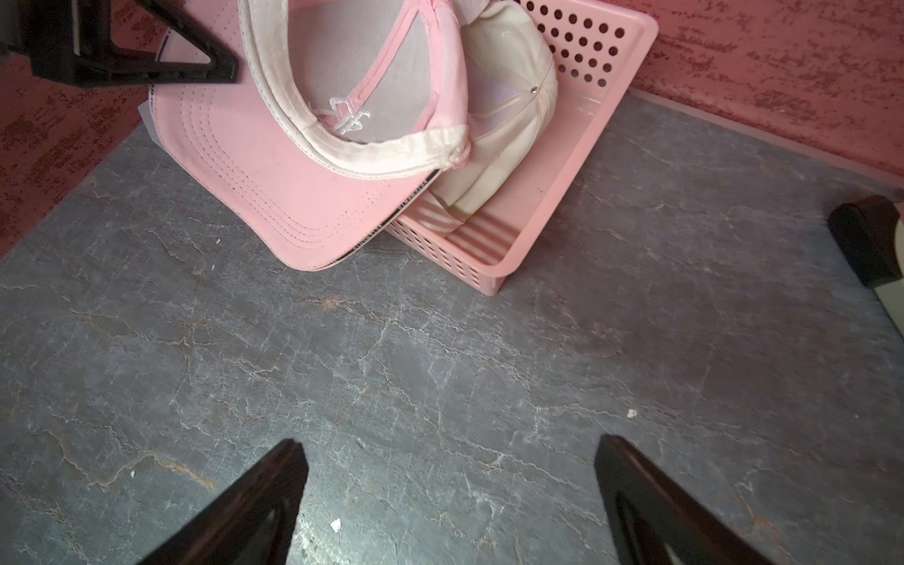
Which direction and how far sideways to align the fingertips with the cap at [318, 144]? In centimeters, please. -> Left 9.5 cm.
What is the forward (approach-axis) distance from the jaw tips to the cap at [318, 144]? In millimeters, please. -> About 183 mm.
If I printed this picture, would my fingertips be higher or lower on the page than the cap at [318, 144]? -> Lower.
